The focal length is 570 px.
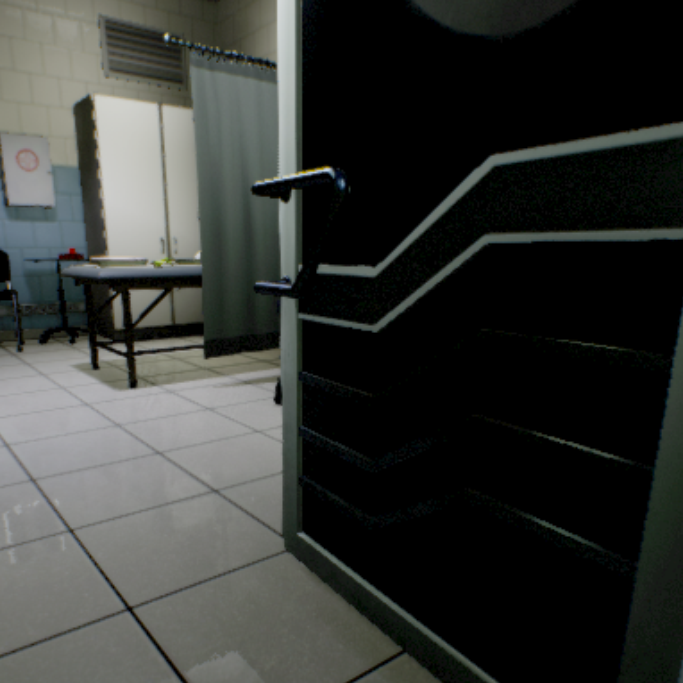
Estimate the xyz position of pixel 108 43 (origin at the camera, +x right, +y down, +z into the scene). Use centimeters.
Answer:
(-223, -275, 563)

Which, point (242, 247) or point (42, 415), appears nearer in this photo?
point (42, 415)

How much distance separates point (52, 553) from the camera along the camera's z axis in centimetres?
151

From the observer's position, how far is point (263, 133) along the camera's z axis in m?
3.64

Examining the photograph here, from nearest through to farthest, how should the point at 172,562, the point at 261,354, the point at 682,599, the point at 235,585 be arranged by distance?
the point at 682,599 < the point at 235,585 < the point at 172,562 < the point at 261,354

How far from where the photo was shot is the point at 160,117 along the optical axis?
5439 millimetres

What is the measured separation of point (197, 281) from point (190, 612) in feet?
8.80

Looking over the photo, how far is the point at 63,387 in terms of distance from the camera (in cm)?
349

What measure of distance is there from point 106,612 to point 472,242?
1.15 meters

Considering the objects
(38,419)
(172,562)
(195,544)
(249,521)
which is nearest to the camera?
(172,562)

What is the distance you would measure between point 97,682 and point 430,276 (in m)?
1.01

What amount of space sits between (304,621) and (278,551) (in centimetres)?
33

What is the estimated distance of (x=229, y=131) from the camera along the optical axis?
11.4ft

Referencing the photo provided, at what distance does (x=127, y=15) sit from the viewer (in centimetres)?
574

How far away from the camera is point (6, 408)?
2.98 meters

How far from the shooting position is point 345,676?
1.08m

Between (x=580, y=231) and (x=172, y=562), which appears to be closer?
(x=580, y=231)

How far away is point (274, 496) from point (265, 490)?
0.06m

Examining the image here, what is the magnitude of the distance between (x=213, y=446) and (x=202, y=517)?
706 millimetres

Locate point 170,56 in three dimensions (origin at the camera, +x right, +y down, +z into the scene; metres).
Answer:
(-1.75, -2.81, 6.04)

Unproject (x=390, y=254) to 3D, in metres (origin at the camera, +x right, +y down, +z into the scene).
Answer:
(0.09, -0.15, 1.12)

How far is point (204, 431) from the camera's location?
265cm

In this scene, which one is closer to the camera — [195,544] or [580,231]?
[580,231]
